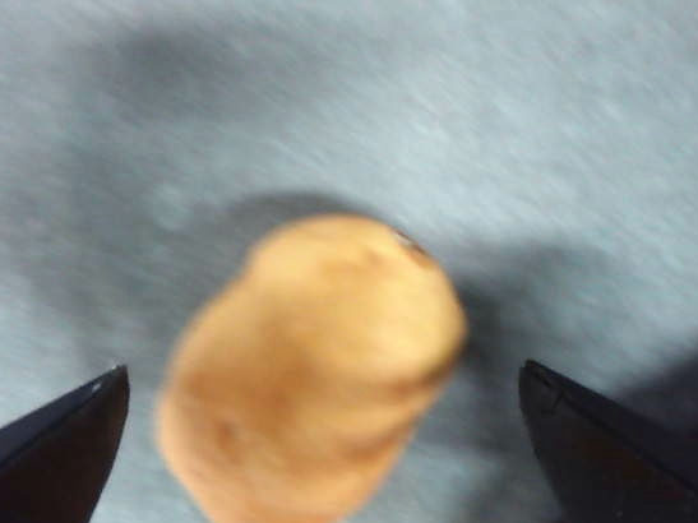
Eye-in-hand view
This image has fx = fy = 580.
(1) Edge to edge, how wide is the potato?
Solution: 6.1 cm
